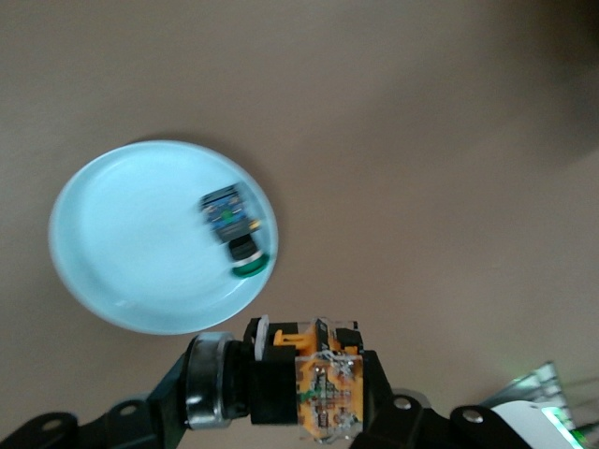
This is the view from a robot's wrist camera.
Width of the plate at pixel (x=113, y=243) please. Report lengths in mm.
188 millimeters
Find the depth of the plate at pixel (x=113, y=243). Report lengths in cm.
32.1 centimeters
